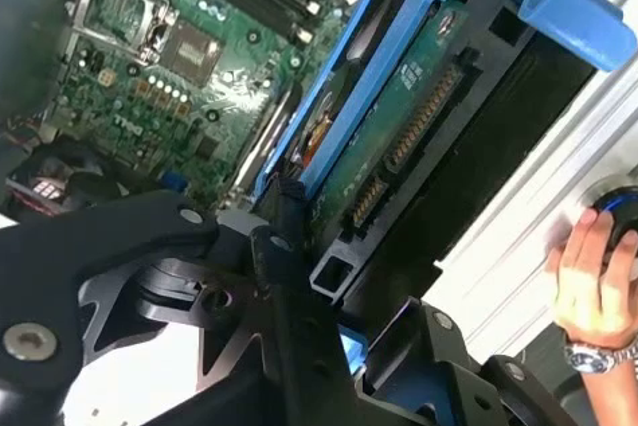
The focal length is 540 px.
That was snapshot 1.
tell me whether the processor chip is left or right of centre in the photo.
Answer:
left
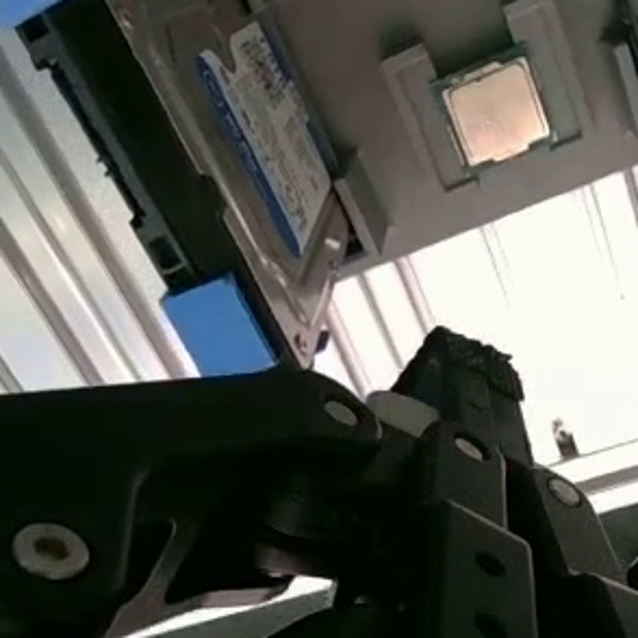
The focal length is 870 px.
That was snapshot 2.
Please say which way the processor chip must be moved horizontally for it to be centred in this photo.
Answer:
left
